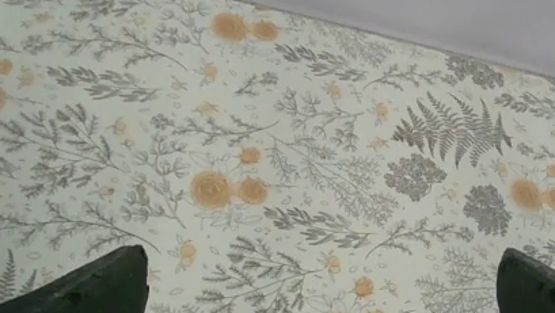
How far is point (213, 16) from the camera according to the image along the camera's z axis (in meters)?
0.671

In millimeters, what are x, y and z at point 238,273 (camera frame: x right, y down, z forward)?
(-35, 108, 537)

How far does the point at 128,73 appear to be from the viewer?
2.011 feet

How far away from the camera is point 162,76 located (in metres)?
0.620

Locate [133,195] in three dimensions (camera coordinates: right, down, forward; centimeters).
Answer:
(-13.2, 3.7, 55.1)

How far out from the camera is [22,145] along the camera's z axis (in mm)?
553

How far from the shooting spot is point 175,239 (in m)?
0.541

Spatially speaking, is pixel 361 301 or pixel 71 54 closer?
pixel 361 301

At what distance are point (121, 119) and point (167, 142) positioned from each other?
0.050m

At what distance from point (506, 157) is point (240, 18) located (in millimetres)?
350

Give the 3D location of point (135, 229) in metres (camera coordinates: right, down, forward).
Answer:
(-0.128, 0.067, 0.537)

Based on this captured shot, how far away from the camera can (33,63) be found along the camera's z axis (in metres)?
0.596

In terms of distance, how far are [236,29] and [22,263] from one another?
33.3 cm

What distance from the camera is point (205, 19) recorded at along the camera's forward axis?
66.7 cm

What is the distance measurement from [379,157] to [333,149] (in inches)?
2.08

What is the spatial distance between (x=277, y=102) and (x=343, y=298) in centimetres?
22.2

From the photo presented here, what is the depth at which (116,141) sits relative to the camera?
0.574 m

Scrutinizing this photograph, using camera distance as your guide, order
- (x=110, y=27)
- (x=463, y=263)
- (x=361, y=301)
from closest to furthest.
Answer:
(x=361, y=301) < (x=463, y=263) < (x=110, y=27)

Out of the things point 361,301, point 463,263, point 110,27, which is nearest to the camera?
point 361,301

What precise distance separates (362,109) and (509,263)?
532mm

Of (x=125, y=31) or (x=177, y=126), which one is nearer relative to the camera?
(x=177, y=126)

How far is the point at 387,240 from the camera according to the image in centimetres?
58.5
